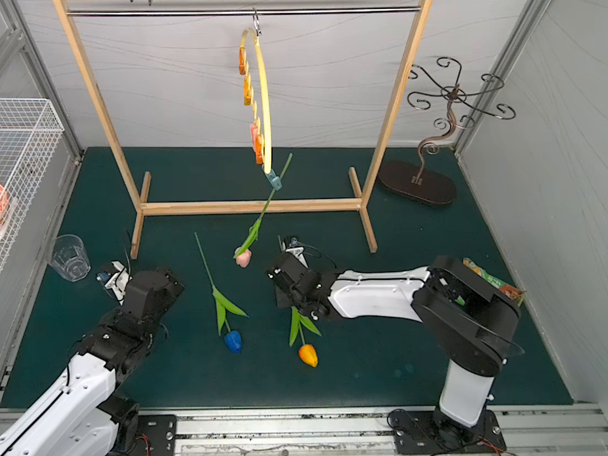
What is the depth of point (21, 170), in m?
0.68
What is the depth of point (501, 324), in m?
0.50
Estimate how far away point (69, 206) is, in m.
1.11
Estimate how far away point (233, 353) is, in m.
0.84
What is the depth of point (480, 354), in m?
0.47
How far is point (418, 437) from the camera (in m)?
0.75
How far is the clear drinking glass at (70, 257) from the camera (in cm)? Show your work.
Endpoints: (70, 233), (70, 281)
True size ≈ 11.2 cm
Apparent size = 281 - 233 = 48 px
Focal length ≈ 400 px
Distance = focal length * true size / apparent size = 400 * 11.2 / 48 = 93.3 cm
